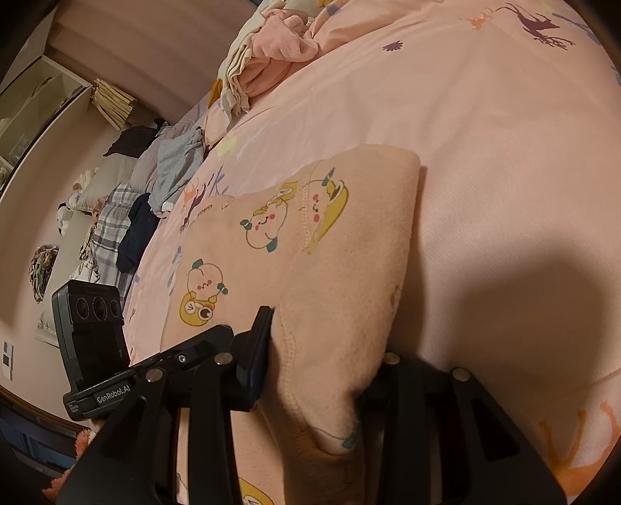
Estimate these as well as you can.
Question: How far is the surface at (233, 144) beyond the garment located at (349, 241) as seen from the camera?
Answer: Seen from the camera, the surface at (233, 144) lies further off than the garment located at (349, 241) by about 30.2 cm.

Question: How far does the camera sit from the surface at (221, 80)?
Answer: The image puts the surface at (221, 80) at a depth of 64.4 cm.

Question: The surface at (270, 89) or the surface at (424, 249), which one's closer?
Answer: Between the surface at (424, 249) and the surface at (270, 89), the one more in the foreground is the surface at (424, 249).

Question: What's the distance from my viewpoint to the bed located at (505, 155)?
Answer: The range from the camera to the bed located at (505, 155) is 7.2 cm.

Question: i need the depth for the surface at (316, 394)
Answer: The camera sees the surface at (316, 394) at a depth of 6.8 cm.

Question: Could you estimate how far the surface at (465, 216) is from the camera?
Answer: The distance from the camera to the surface at (465, 216) is 7.9 cm.

